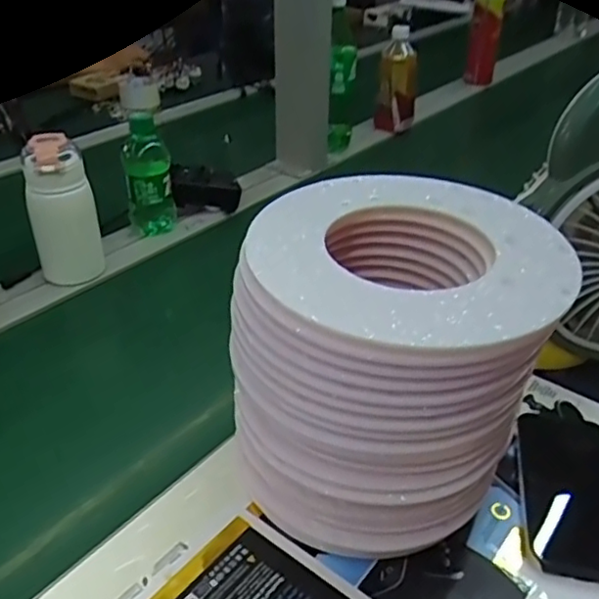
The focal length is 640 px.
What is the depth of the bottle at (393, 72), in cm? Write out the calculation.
Edges: (404, 24), (391, 132)
True size ≈ 21.7 cm
Size in the image = √((404 − 391)² + (132 − 24)²) = 109 px
Depth = focal length × true size / size in the image = 640 × 21.7 / 109 = 127.4 cm
